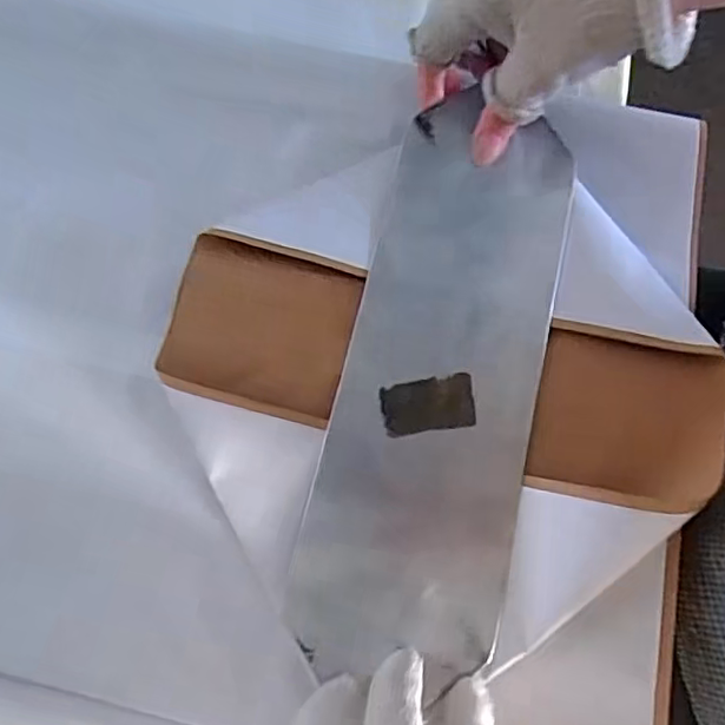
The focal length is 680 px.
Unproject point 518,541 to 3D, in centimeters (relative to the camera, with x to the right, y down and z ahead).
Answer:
(7.4, 8.5, 32.4)

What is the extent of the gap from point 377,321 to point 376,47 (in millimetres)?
185

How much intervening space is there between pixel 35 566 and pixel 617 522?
0.863 ft

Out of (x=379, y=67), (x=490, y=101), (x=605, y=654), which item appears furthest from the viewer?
(x=379, y=67)

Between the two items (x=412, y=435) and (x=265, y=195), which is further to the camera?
(x=265, y=195)

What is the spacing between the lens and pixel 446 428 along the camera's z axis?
33.1cm

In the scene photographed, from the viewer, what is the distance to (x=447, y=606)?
31.8 cm

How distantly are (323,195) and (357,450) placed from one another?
0.14 meters

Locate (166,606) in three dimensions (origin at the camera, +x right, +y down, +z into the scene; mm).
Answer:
(-87, 110, 322)

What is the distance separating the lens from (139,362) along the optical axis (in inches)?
13.80

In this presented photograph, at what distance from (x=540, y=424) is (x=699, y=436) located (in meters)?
0.07

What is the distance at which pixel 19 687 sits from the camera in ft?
1.02

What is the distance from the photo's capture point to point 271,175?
14.72 inches

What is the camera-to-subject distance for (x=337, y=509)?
12.77 inches

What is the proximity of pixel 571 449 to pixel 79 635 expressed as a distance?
0.775 feet

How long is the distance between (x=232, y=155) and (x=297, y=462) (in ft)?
0.57

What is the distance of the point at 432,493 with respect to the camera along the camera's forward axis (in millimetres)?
329

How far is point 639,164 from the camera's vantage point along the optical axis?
0.38 m

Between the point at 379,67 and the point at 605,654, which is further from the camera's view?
the point at 379,67

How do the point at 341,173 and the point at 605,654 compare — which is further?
the point at 341,173

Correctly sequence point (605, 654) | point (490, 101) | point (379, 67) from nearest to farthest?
point (605, 654) → point (490, 101) → point (379, 67)

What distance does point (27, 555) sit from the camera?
32.4cm

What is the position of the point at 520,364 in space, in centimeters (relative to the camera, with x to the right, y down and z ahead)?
(8.0, 0.1, 34.0)
